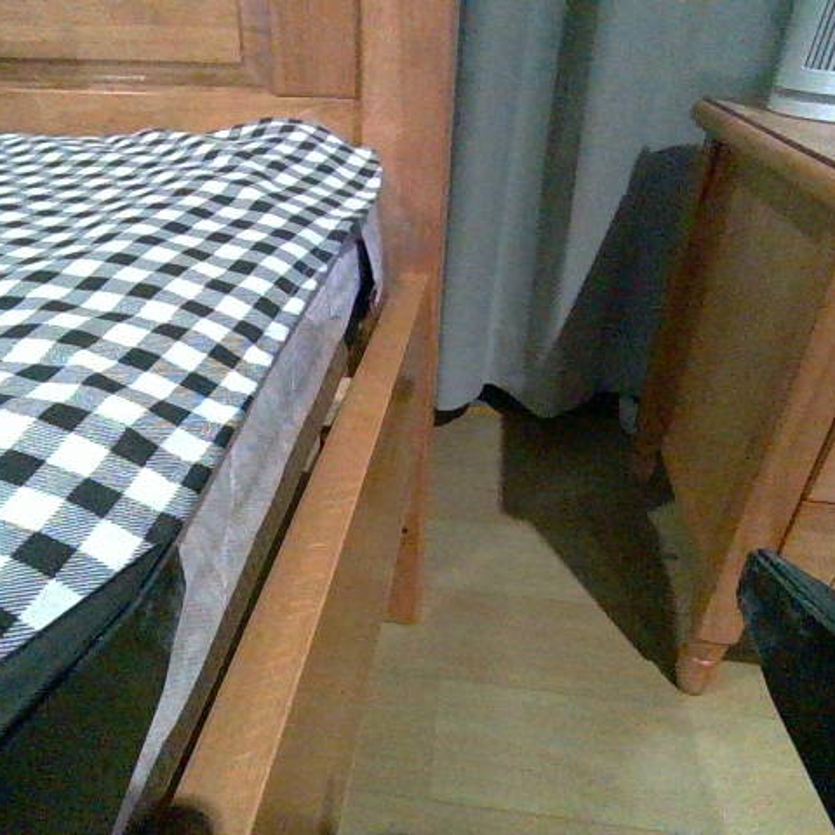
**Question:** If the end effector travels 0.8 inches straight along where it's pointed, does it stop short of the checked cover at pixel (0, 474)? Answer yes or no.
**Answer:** yes

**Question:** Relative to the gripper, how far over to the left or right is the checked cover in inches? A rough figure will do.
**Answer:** left by 3 inches

